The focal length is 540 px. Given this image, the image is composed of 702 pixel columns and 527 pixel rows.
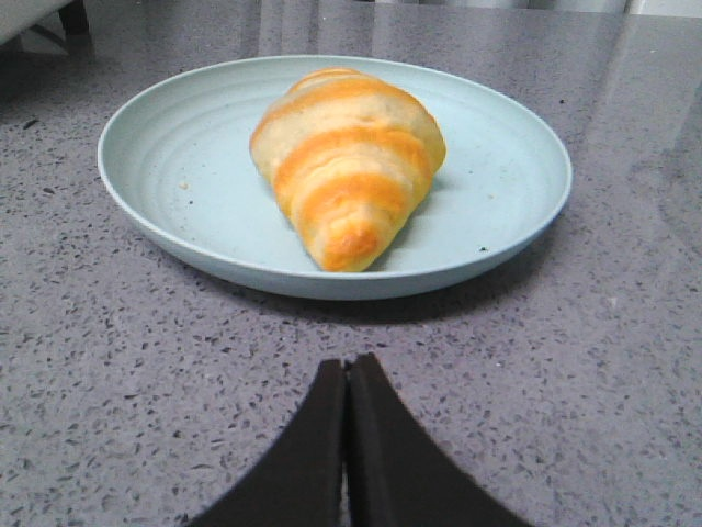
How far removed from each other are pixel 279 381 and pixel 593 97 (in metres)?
0.314

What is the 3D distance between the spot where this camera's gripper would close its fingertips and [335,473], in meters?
0.045

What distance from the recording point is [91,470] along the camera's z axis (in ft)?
0.465

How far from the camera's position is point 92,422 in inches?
6.02

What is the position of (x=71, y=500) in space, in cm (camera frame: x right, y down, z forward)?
(-7.1, 6.2, 13.6)

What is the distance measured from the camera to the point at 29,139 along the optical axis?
282 mm

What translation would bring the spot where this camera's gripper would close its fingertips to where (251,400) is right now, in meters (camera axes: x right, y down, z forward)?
(-0.032, 0.013, 0.044)

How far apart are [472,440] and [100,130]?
0.253 metres

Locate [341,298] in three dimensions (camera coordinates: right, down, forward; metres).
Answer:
(-0.005, 0.015, 0.177)

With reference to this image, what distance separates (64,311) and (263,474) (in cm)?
14.4

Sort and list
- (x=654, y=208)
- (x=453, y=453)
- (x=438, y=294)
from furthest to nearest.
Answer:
(x=654, y=208), (x=438, y=294), (x=453, y=453)

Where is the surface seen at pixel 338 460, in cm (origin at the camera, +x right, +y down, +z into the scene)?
(-0.2, 2.9, 7.6)

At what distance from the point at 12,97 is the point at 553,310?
323 millimetres

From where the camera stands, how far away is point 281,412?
0.159 metres

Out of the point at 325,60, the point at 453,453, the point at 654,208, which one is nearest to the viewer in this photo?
the point at 453,453

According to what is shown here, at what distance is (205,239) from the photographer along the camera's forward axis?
0.217 metres

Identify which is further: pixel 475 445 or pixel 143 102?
pixel 143 102

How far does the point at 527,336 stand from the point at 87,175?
0.210 meters

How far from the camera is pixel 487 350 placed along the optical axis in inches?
7.16

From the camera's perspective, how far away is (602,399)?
169 mm

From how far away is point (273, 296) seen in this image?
197mm

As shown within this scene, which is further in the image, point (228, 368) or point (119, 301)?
point (119, 301)

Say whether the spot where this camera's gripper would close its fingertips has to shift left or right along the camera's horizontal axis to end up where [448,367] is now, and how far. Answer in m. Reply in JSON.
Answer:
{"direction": "right", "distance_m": 0.030}

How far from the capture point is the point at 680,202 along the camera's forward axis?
0.873 ft

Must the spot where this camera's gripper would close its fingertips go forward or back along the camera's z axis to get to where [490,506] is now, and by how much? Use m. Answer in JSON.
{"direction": "back", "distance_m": 0.053}

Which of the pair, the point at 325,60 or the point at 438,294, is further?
the point at 325,60

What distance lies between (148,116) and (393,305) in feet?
0.522
